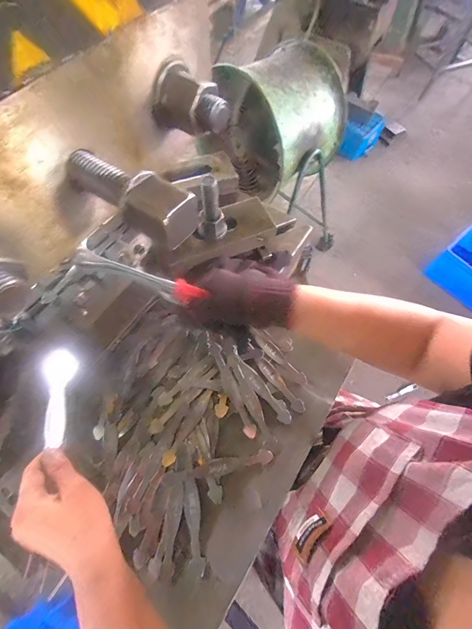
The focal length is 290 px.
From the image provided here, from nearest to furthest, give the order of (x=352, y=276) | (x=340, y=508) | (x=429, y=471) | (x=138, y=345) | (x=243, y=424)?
1. (x=429, y=471)
2. (x=340, y=508)
3. (x=243, y=424)
4. (x=138, y=345)
5. (x=352, y=276)

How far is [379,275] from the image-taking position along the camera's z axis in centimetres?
162.4

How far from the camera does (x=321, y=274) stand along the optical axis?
1.68 m

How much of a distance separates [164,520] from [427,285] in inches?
66.31

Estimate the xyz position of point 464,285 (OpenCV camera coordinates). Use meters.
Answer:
(1.144, -0.146, 1.468)

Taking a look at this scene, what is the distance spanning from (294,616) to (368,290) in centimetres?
164.4

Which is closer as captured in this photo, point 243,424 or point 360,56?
point 243,424

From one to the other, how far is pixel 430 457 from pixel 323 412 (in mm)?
207

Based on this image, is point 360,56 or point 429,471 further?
point 360,56

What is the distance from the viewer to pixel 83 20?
16.0 centimetres

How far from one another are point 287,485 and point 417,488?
0.20 meters

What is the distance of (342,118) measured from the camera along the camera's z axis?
1.05 meters

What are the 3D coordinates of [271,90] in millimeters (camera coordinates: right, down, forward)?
(103, -647, 846)

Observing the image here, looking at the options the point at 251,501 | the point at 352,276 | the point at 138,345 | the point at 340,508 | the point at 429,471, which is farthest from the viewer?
the point at 352,276

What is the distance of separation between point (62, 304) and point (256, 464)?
347 mm

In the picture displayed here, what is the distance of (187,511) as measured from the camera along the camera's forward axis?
37.6 cm

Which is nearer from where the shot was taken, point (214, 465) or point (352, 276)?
point (214, 465)

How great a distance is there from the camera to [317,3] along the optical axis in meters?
1.34

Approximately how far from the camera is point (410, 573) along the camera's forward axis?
181 millimetres

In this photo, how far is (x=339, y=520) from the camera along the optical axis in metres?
0.24

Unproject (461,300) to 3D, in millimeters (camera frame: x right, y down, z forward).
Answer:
(1160, -74, 1512)

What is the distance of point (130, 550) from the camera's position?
0.35m

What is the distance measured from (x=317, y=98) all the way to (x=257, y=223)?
688 millimetres
